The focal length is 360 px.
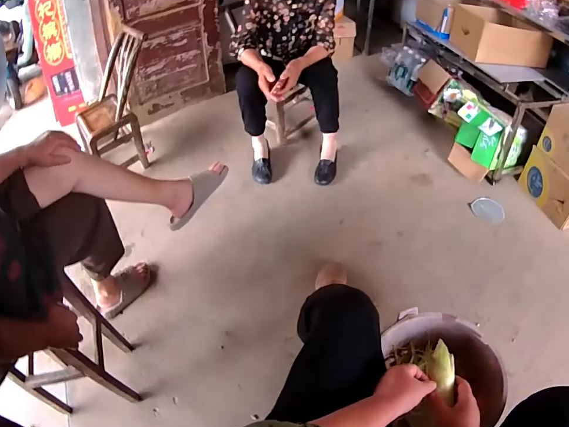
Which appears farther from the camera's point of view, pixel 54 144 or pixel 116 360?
pixel 116 360

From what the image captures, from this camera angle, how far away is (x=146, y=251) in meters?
1.344

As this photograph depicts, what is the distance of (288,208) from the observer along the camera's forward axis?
56.71 inches

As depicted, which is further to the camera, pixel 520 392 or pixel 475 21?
pixel 475 21

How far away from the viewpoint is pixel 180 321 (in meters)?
1.137

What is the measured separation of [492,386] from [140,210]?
55.34 inches

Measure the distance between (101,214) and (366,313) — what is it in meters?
0.730

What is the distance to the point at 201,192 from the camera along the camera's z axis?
3.706 ft

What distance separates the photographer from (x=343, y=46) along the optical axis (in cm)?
236.1

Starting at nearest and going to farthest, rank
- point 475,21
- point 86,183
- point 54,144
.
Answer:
point 54,144, point 86,183, point 475,21

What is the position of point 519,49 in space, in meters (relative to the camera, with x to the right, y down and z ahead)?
(1.064, -0.784, 1.309)

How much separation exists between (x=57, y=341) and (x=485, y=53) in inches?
73.88

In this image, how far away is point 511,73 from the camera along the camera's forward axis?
4.378 feet

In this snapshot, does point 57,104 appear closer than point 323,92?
No

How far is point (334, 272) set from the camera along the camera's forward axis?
119.3cm

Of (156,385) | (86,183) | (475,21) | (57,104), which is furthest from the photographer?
(57,104)

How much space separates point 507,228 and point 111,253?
1.462 metres

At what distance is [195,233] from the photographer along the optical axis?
1388 mm

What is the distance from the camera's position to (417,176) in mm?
1539

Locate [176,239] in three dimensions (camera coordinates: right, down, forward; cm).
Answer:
(-42.5, 10.2, 136.6)

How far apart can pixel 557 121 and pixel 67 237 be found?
1796 mm

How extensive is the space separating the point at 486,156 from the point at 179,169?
140.4cm

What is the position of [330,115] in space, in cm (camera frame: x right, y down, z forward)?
(18.3, -40.5, 146.6)
